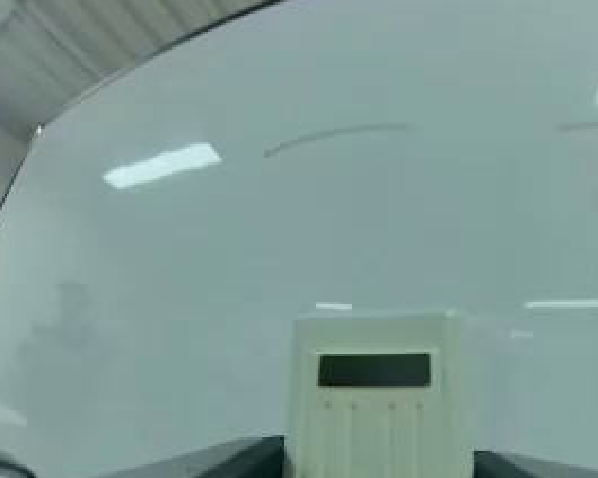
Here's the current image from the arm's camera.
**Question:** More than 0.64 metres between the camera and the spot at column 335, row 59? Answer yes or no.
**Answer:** No

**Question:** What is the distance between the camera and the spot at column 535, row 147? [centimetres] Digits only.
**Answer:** 16.7

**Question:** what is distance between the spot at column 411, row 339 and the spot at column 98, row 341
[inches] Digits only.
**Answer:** 11.7

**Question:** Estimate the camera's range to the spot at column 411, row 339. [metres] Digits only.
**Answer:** 0.089

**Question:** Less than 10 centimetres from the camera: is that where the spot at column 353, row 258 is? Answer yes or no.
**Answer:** No

